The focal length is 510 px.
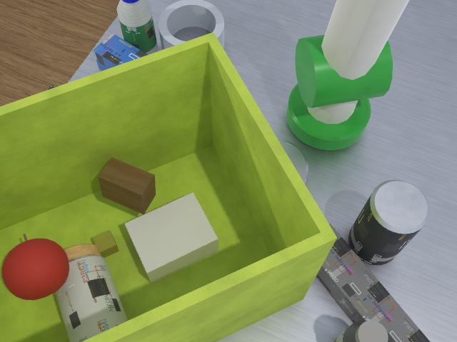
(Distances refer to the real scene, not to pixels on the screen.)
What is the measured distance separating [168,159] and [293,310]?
26.3 centimetres

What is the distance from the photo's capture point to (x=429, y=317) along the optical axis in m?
0.631

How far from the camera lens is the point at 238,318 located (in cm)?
55.2

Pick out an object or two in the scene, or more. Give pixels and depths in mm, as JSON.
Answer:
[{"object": "can", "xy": [388, 221], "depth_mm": 558}]

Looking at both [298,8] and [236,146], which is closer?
[236,146]

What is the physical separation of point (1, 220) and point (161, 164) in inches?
8.64

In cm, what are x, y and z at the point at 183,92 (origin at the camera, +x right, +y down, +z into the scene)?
(-5.3, -9.2, 60.4)

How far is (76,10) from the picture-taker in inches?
82.76

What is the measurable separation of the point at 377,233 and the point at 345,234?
0.338 feet

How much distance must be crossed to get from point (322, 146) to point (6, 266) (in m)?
0.434

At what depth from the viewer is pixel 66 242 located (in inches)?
26.36

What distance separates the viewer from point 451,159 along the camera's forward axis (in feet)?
2.411

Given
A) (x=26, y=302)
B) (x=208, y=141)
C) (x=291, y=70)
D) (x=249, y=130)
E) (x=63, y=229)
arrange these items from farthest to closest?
(x=291, y=70) > (x=208, y=141) > (x=63, y=229) > (x=26, y=302) > (x=249, y=130)

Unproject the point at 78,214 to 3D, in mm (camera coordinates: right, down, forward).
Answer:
(-201, 58, 689)

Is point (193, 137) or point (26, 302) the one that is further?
point (193, 137)

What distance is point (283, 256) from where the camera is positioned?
437 mm

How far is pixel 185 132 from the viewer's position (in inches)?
26.72

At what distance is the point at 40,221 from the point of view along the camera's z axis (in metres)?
0.683
